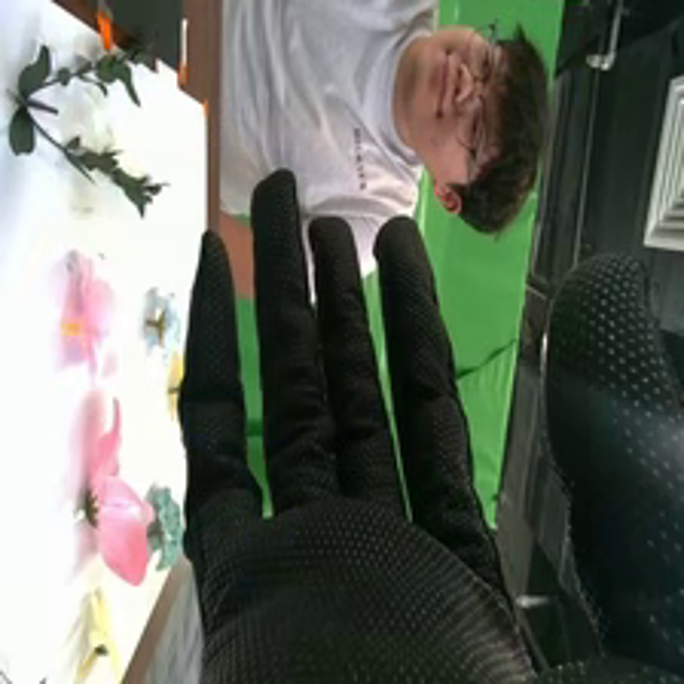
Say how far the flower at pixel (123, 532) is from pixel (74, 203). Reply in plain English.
distance from the flower at pixel (123, 532) to pixel (74, 203) is roughly 13.0 cm
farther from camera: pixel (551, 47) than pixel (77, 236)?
yes
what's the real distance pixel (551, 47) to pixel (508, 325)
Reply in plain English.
The actual distance between pixel (551, 47) and pixel (508, 325) is close to 63.7 cm.
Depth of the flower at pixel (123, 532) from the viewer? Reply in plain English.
From the look of it, the flower at pixel (123, 532) is 24.4 cm from the camera.
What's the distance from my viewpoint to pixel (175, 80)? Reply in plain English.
Along the camera's viewing axis, pixel (175, 80) is 34.2 cm out.
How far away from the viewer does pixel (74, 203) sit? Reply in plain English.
Pixel (74, 203) lies at roughly 21.8 cm from the camera.
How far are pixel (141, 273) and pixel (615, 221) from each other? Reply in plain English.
A straight line from pixel (141, 273) to pixel (615, 221) would be 252.0 cm long.
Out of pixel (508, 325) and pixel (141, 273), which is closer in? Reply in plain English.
When pixel (508, 325) and pixel (141, 273) are compared by distance to the camera, the closer is pixel (141, 273).
